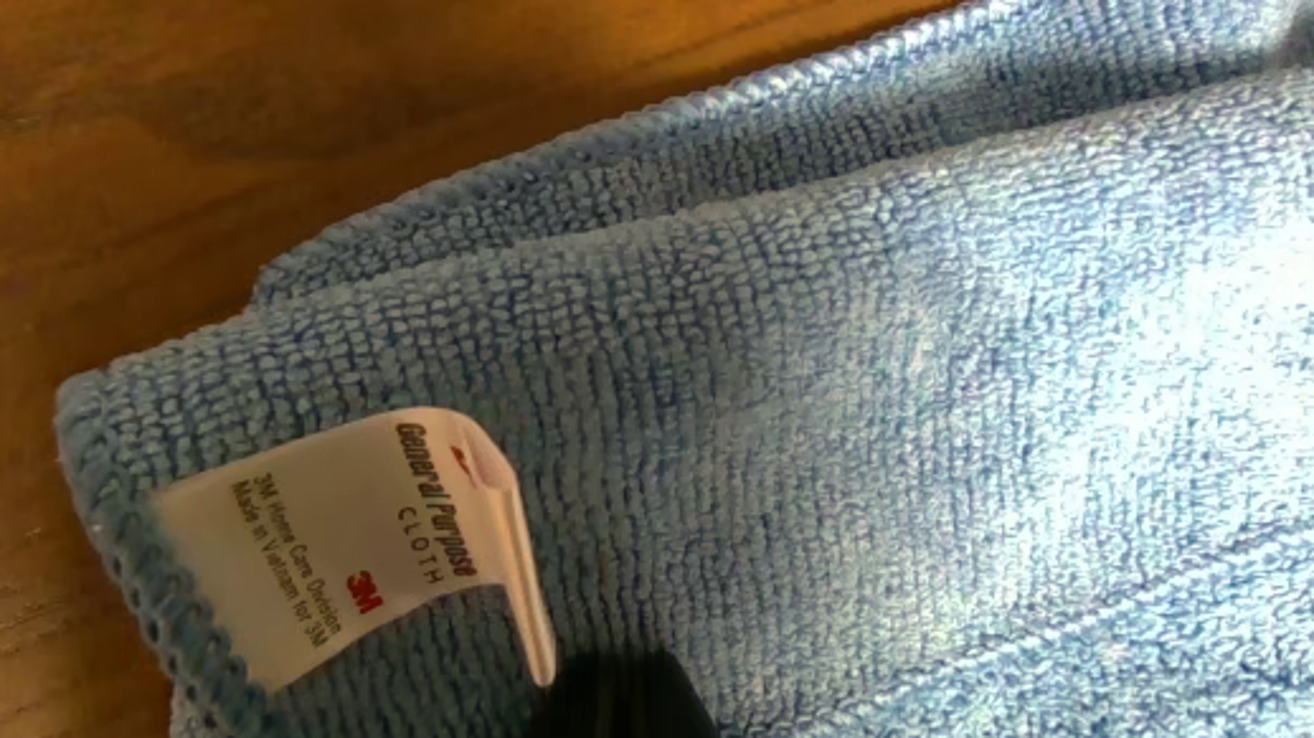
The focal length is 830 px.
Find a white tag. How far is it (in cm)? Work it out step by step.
Position in the image: (358, 523)
Edges: (213, 608), (526, 535)
Apparent span = √((526 − 213)² + (608 − 535)²) = 321 px
True span ≈ 3.0 cm
Distance = focal length × true span ÷ apparent span = 830 × 3.0 ÷ 321 = 7.8 cm
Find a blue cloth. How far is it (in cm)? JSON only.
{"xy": [922, 333], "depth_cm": 8.8}
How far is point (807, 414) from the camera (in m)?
0.086
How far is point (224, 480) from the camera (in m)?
0.074
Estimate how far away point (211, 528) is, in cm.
7.4
